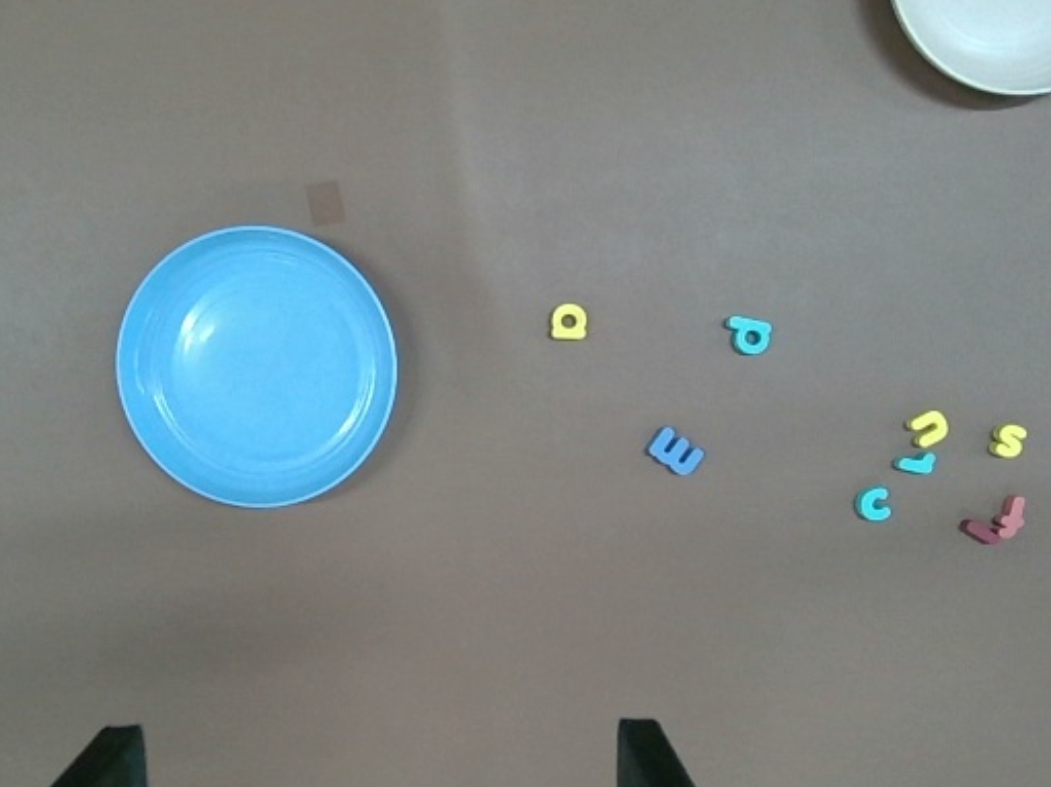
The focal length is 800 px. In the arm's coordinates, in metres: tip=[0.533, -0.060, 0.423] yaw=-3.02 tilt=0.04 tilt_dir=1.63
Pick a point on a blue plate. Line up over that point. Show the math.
Blue plate: pixel (258, 356)
Where the gripper would land: (424, 446)
Offset right in the image ≈ -0.120 m
Offset up in the image ≈ 0.069 m
Image right, in the arm's axes = (cos(yaw), sin(yaw)) = (cos(-3.02), sin(-3.02)) = (-0.993, -0.121)
Image up, in the arm's axes = (-sin(yaw), cos(yaw)) = (0.121, -0.993)
Move = offset right · image right + offset up · image up = -0.120 · (-0.993, -0.121) + 0.069 · (0.121, -0.993) = (0.128, -0.054) m
Goal = tip + move = (0.533, -0.060) + (0.128, -0.054) = (0.661, -0.114) m
Distance to move = √(0.128² + (-0.054)²) = 0.139 m
Lined up to begin with (within 0.02 m)? 0.139 ≥ 0.02, so no
